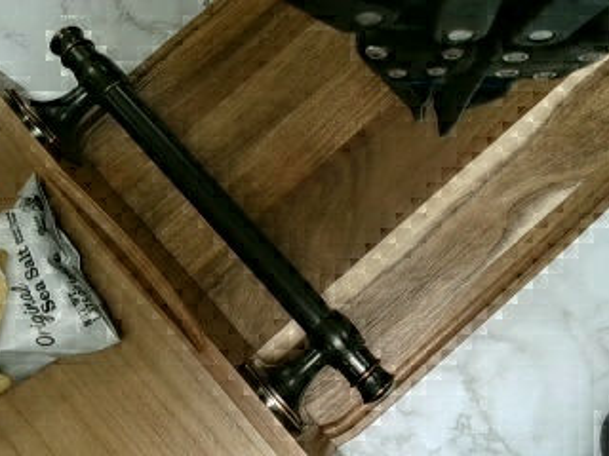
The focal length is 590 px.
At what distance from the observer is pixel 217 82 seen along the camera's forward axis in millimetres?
449

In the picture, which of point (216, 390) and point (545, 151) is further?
point (545, 151)

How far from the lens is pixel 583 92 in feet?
1.41

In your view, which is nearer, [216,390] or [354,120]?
[216,390]

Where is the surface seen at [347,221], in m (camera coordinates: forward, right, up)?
(0.425, 0.031, 0.005)

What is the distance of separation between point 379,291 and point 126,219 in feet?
0.59

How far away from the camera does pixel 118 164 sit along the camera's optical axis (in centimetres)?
43.9

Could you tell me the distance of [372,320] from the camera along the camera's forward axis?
16.30 inches

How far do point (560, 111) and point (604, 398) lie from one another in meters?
0.21

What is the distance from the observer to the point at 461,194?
423 mm

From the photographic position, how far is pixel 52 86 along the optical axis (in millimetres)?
462

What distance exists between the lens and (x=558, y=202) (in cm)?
41.9

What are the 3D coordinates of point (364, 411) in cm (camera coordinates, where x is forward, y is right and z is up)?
(40.6, 4.1, -12.7)

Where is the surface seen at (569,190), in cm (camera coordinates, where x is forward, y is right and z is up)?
(41.9, 19.1, 2.7)

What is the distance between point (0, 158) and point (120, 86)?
4.36 inches

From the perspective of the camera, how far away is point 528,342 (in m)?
0.41

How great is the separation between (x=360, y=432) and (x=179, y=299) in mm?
163

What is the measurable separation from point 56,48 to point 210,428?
27.4 cm

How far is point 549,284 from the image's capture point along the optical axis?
417 millimetres

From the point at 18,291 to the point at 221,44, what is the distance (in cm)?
22.9
